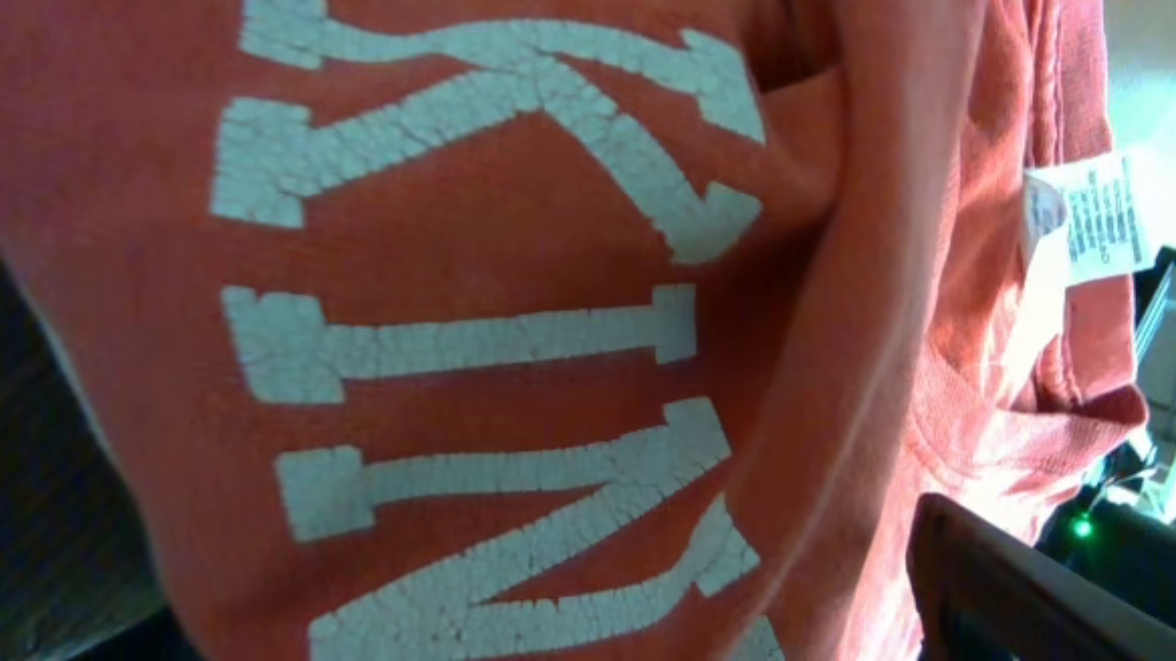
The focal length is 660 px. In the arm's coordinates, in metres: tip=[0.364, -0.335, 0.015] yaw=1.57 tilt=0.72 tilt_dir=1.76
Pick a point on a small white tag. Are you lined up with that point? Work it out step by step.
Small white tag: at (1110, 246)
Going straight down, the gripper lands at: (637, 530)
Offset right in the picture: about 0.120 m
Offset up in the picture: about 0.028 m
Picture right, in the arm's axes = (cos(yaw), sin(yaw)) = (cos(1.57), sin(1.57)) = (0.001, 1.000)
Picture up, in the arm's axes = (-sin(yaw), cos(yaw)) = (-1.000, 0.001)
Move = offset right * picture right + offset up * picture up = 0.120 * (0.001, 1.000) + 0.028 * (-1.000, 0.001) = (-0.028, 0.120) m
Goal = tip + move = (0.364, -0.335) + (-0.028, 0.120) = (0.336, -0.215) m
Distance to move = sqrt((-0.028)^2 + 0.120^2) = 0.123 m
Lined up (within 0.02 m)? 0.123 >= 0.02, so no
